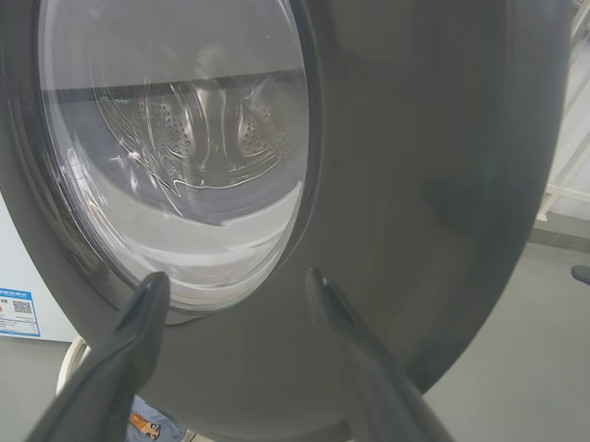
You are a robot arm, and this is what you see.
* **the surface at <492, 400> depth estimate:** 28.8 inches
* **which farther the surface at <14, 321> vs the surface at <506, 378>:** the surface at <506, 378>
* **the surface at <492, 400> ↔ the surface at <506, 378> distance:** 3.7 inches
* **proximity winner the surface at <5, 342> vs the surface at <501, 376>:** the surface at <5, 342>
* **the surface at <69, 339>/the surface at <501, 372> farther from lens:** the surface at <501, 372>
